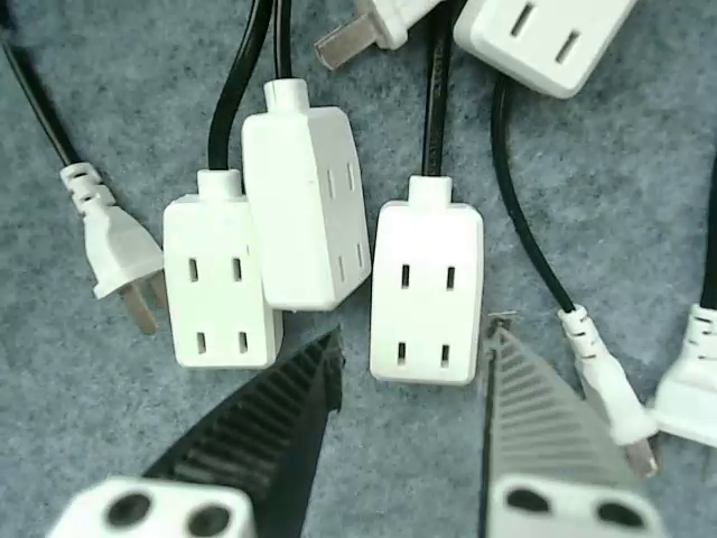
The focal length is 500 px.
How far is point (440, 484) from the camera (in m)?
0.178
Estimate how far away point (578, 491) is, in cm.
7.4
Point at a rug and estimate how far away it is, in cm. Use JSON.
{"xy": [90, 425], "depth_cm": 18.3}
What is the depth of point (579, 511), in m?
0.071
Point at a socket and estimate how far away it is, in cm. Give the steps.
Location: (426, 280)
Opposite edges: (422, 383), (433, 178)
Size in pixels = sqrt((433 - 422)^2 + (383 - 178)^2) = 205 px
Physical size: about 5.6 cm
Depth = focal length * physical size / size in pixels = 500 * 5.6 / 205 = 13.7 cm
